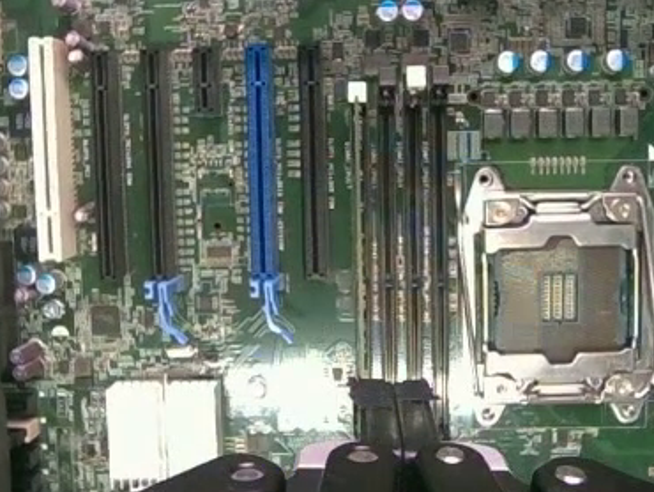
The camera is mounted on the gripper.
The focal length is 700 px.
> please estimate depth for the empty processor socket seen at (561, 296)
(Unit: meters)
Judging by eye, the empty processor socket seen at (561, 296) is 0.274 m from the camera.
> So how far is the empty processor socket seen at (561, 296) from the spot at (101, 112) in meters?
The straight-line distance between the empty processor socket seen at (561, 296) and the spot at (101, 112) is 0.194 m.
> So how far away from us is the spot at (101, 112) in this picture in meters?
The camera is separated from the spot at (101, 112) by 0.272 m.
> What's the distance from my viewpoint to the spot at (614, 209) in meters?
Along the camera's viewing axis, the spot at (614, 209) is 0.263 m out.
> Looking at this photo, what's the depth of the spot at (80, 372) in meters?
The camera is separated from the spot at (80, 372) by 0.296 m.
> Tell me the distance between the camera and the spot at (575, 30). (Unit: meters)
The camera is separated from the spot at (575, 30) by 0.260 m.
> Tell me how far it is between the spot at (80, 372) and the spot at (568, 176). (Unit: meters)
In the real scene, the spot at (80, 372) and the spot at (568, 176) are separated by 0.213 m, point to point.
